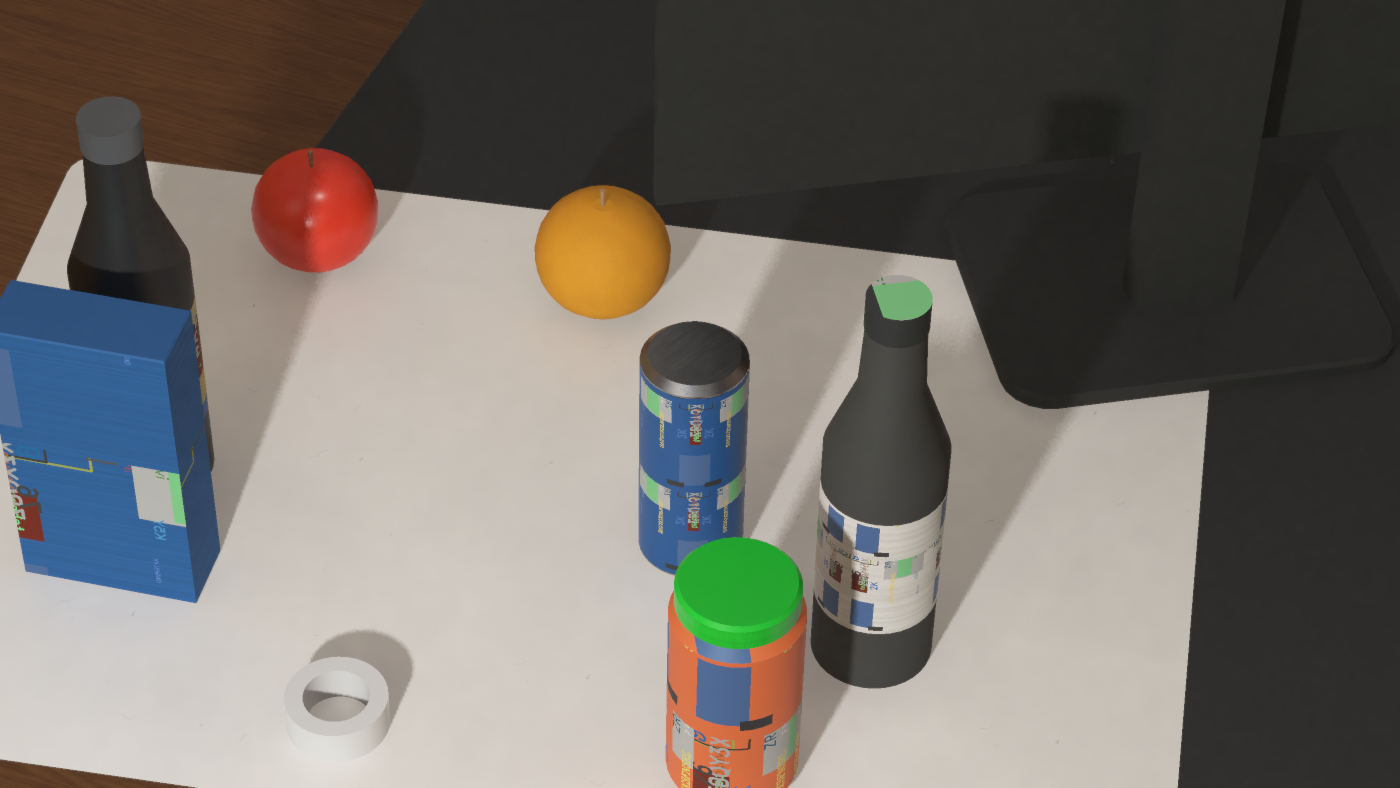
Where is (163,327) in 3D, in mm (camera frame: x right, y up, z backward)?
(-251, 31, -1530)

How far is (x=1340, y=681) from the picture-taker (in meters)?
1.61

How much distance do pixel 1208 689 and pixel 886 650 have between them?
0.16 m

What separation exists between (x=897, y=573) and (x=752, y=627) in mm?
115

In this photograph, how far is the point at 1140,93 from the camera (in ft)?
5.59

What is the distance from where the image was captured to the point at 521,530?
167.0 centimetres

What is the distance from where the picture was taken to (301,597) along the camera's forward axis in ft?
5.36

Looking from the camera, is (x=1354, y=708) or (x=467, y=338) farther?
(x=467, y=338)

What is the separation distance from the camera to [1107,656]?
161.5 centimetres

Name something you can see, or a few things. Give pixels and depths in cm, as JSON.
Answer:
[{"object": "can", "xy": [691, 440], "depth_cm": 157.5}]

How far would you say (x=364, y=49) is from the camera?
2.93m

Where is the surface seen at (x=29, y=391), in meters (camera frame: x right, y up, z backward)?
(-0.317, 0.001, -1.549)

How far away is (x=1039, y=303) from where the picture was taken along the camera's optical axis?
70.27 inches

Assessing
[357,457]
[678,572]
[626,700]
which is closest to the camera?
[678,572]

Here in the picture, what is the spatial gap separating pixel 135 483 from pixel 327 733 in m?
0.15

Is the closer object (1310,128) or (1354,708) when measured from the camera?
(1354,708)

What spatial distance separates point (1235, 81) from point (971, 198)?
0.711 feet

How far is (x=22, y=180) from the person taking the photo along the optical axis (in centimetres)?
279.7
